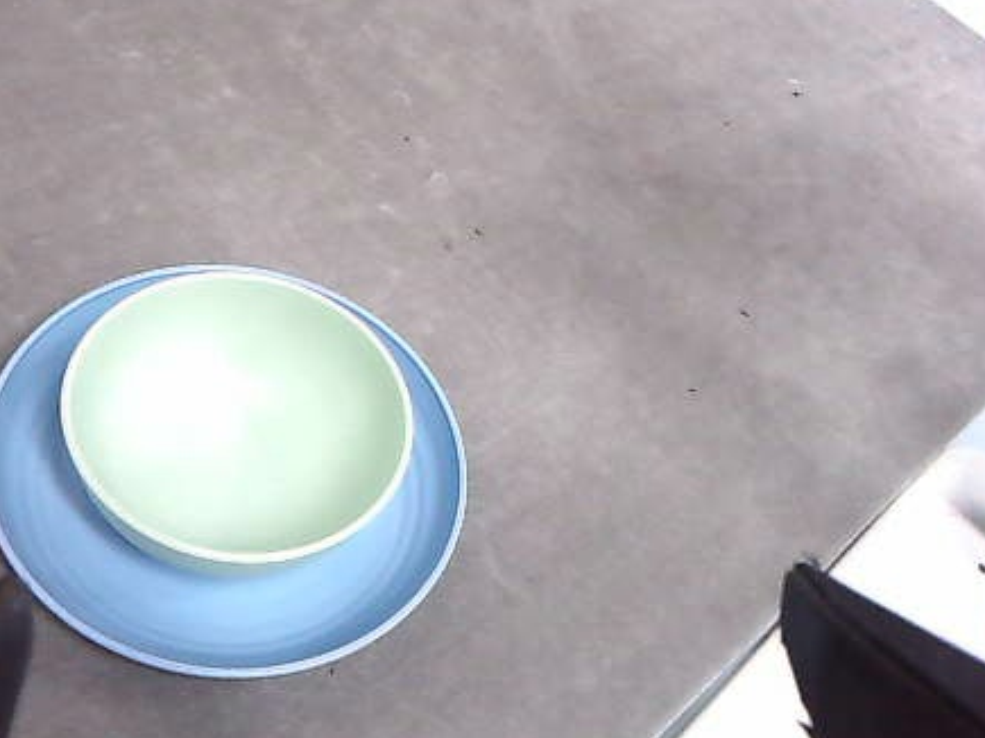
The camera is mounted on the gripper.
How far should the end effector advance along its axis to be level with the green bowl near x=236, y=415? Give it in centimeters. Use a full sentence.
The axial distance from the jaws to the green bowl near x=236, y=415 is 31.0 cm.
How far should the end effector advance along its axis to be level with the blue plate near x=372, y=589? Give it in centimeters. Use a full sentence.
The axial distance from the jaws to the blue plate near x=372, y=589 is 25.5 cm.
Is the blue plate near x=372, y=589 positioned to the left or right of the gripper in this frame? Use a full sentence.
From the hand's current position, the blue plate near x=372, y=589 is to the left.
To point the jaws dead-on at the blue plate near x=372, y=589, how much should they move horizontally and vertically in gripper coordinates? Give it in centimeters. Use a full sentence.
Aligning the claw with the blue plate near x=372, y=589 in the gripper's own frame takes 1.7 cm left and 16.7 cm down.
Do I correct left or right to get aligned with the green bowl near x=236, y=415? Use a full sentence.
Relative to the end effector, the green bowl near x=236, y=415 falls on the left.
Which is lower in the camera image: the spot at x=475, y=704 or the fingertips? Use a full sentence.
The spot at x=475, y=704 is lower in the camera image.
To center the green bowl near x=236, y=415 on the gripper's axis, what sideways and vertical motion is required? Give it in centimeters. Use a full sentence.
The sideways and vertical offset from the gripper's axis to the green bowl near x=236, y=415 is 7.8 cm left and 11.4 cm down.
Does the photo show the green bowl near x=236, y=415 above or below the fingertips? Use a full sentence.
In the photo, the green bowl near x=236, y=415 is above the fingertips.
